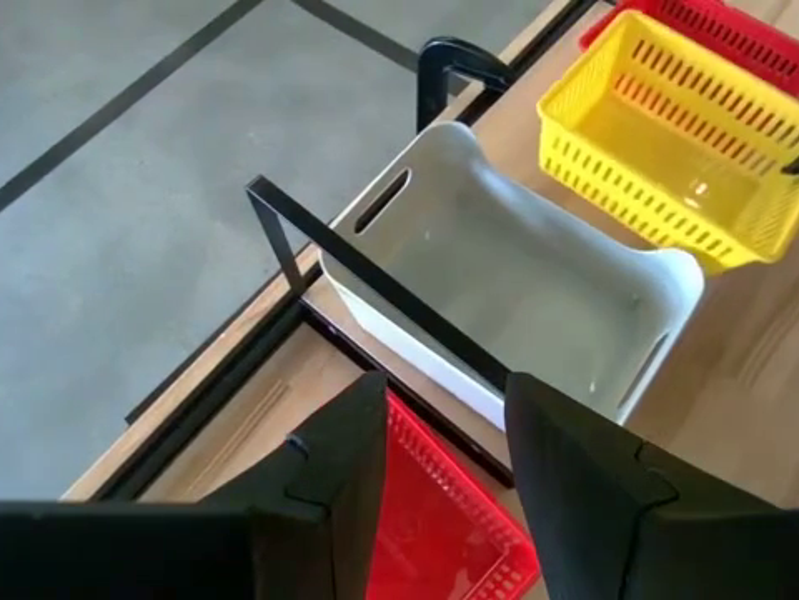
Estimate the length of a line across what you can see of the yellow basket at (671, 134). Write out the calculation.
Real span ≈ 14.1 cm
Edges: (631, 229), (728, 62)
Apparent span = √((728 - 631)² + (229 - 62)²) = 193 px
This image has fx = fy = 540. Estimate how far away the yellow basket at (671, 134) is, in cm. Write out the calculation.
Depth = focal length × real span / apparent span = 540 × 14.1 / 193 = 39.5 cm
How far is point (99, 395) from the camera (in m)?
1.279
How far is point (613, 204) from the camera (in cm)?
37.5
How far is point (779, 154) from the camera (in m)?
0.393
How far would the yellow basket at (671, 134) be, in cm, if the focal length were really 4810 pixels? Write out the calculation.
Depth = focal length × real span / apparent span = 4810 × 14.1 / 193 = 351.4 cm
